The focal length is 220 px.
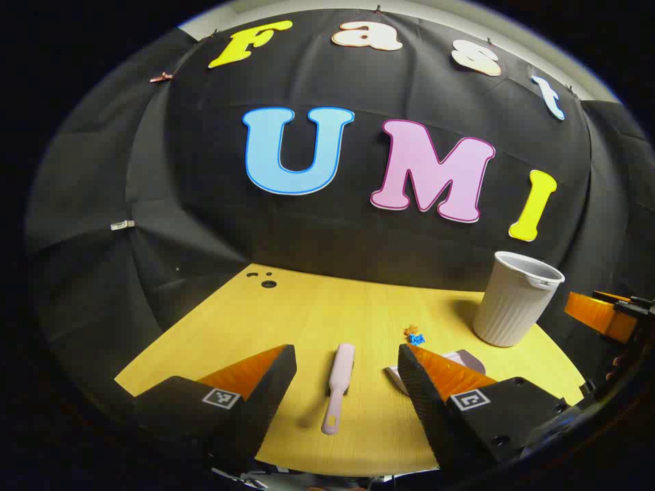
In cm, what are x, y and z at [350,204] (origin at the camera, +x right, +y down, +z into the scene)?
(7.0, -14.6, 66.4)

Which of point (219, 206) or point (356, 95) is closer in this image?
point (356, 95)

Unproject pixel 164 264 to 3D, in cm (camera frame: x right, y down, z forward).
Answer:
(-61.7, 7.5, 65.5)

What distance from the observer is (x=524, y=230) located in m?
0.55

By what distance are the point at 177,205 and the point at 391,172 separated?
2.518 feet

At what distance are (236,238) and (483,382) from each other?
0.83 m

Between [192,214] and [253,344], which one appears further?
[192,214]

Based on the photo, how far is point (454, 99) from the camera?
43.6 centimetres

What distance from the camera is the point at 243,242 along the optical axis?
777mm

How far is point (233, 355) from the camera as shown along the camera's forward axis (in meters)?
0.39

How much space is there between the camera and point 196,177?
2.142ft

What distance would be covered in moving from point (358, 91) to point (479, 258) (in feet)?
2.46

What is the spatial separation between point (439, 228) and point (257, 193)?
0.61m

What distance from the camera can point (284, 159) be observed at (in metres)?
0.60

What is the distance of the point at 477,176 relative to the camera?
533 millimetres

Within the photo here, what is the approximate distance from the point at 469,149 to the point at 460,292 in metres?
0.60

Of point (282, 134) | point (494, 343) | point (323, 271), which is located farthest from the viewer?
point (323, 271)

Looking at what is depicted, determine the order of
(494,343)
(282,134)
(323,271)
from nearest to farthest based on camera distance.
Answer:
(494,343)
(282,134)
(323,271)

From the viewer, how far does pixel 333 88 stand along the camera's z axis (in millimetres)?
484

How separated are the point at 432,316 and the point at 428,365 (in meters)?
0.56

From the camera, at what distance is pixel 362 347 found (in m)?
0.45

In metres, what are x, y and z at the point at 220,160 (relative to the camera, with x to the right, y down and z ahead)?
(-0.362, -0.321, 0.619)
